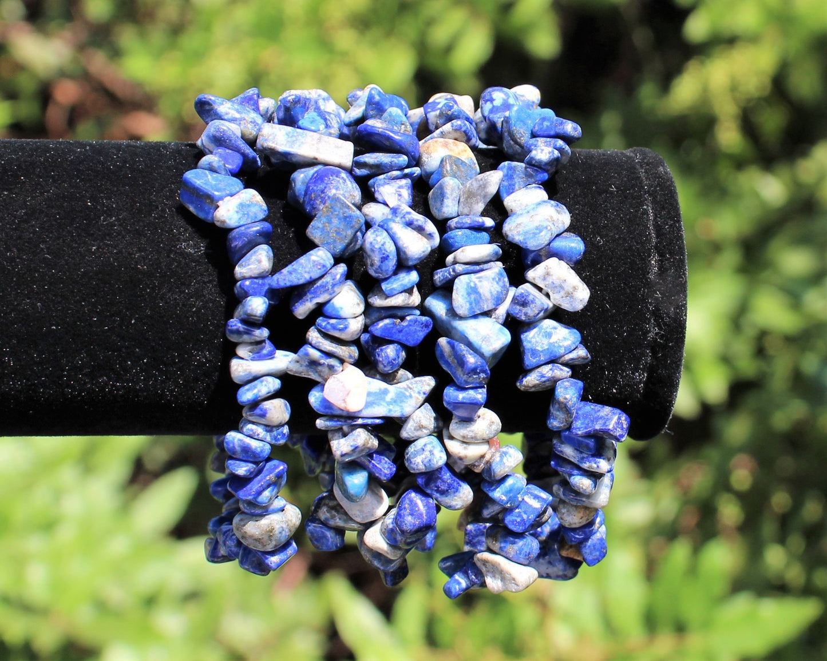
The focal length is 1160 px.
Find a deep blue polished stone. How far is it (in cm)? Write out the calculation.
Pixel: (468, 328)
Endpoints: (425, 300), (505, 351)
Size in the image = sqrt((505 - 425)^2 + (351 - 300)^2) = 95 px
Actual size: about 1.4 cm
Distance = focal length * actual size / size in the image = 1160 * 1.4 / 95 = 17.1 cm
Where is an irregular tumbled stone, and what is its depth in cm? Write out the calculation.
Pixel: (266, 528)
Endpoints: (235, 534), (301, 520)
Size in the image = sqrt((301 - 235)^2 + (534 - 520)^2) = 67 px
Actual size: about 1.0 cm
Distance = focal length * actual size / size in the image = 1160 * 1.0 / 67 = 17.3 cm
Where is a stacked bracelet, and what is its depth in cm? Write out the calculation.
Pixel: (392, 325)
Endpoints: (351, 94), (466, 589)
Size in the image = sqrt((466 - 351)^2 + (589 - 94)^2) = 508 px
Actual size: about 7.7 cm
Distance = focal length * actual size / size in the image = 1160 * 7.7 / 508 = 17.6 cm
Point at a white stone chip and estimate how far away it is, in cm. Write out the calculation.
Pixel: (304, 147)
Endpoints: (258, 138), (352, 156)
Size in the image = sqrt((352 - 258)^2 + (156 - 138)^2) = 96 px
Actual size: about 1.5 cm
Distance = focal length * actual size / size in the image = 1160 * 1.5 / 96 = 18.1 cm
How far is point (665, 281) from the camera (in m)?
0.18
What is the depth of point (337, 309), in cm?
17.0
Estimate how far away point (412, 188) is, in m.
0.18
